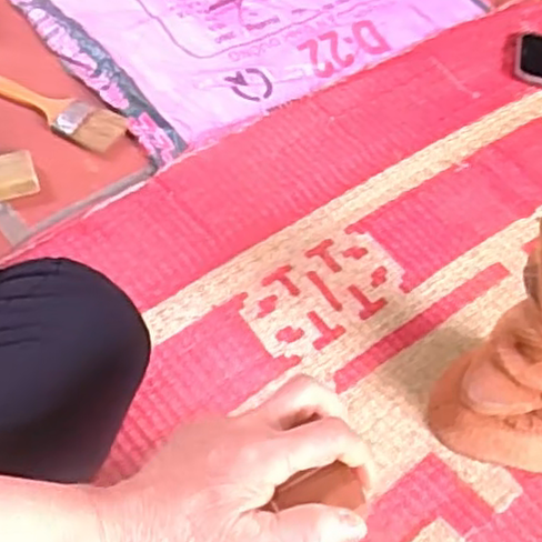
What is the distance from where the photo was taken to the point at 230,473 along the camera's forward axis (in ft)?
1.20

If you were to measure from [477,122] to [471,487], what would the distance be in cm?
36.8

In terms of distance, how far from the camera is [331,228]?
2.241 ft

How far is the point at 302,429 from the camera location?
387mm

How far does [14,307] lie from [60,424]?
80mm

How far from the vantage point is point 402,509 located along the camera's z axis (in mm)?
557

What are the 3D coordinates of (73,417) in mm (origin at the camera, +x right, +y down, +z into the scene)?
(-122, 90, 476)

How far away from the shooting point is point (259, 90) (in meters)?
0.78

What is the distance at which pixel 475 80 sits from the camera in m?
0.80

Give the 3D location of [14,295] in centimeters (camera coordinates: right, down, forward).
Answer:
(-16.3, 1.6, 49.0)

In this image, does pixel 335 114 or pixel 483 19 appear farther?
pixel 483 19

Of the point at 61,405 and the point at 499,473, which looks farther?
the point at 499,473

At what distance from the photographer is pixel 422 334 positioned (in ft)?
2.10

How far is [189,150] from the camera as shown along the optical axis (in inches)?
28.54

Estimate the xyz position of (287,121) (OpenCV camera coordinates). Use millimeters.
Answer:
(16, -148, 753)

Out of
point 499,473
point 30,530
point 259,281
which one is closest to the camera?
point 30,530

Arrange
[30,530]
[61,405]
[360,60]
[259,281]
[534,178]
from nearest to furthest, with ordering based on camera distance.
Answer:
[30,530] → [61,405] → [259,281] → [534,178] → [360,60]

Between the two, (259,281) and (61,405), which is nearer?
(61,405)

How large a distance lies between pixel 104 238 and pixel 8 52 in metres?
0.28

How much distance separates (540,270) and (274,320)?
9.03 inches

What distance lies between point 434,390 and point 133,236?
0.29 meters

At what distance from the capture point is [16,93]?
756mm

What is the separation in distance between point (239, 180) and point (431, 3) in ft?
1.12
